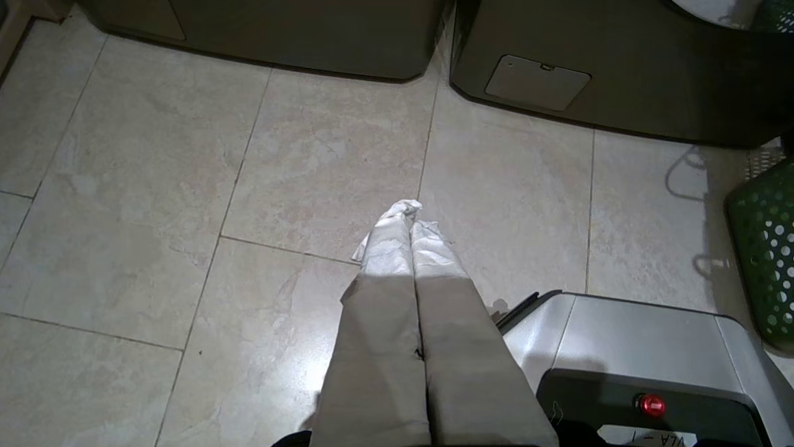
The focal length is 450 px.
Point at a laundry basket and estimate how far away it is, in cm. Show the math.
Location: (767, 203)
Edges: (765, 172), (765, 340)
Span in the image = 340 - 172 = 168 px
Physical span ~ 30.3 cm
Distance = focal length * physical span / span in the image = 450 * 30.3 / 168 = 81.2 cm
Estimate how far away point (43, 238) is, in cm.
78.2
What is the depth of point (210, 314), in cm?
76.5
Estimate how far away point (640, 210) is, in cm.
87.6
